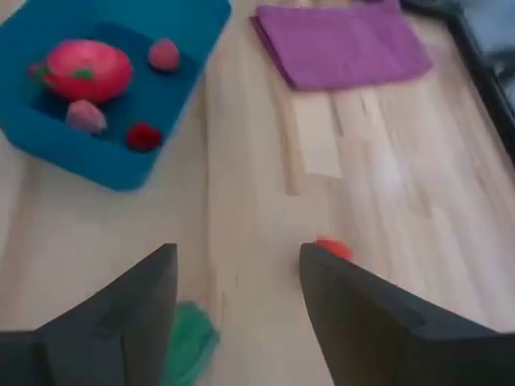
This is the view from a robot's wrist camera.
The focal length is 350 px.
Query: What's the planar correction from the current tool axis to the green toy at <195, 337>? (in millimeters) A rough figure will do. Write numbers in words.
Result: Nineteen millimetres to the left; ninety-four millimetres down.
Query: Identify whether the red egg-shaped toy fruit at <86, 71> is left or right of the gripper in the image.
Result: Left.
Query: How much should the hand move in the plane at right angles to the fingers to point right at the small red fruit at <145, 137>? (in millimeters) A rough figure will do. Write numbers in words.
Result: Sixty-two millimetres to the left; two millimetres up.
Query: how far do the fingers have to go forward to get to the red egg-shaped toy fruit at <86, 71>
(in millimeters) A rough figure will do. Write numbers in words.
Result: One hundred seventy millimetres.
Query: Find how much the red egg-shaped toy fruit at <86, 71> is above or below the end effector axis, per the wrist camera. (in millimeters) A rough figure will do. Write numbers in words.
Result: Fifty-two millimetres up.
